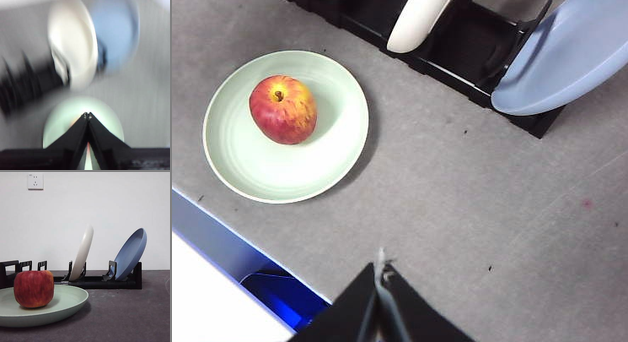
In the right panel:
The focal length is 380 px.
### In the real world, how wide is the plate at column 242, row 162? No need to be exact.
20 centimeters

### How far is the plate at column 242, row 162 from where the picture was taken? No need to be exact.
46 centimeters

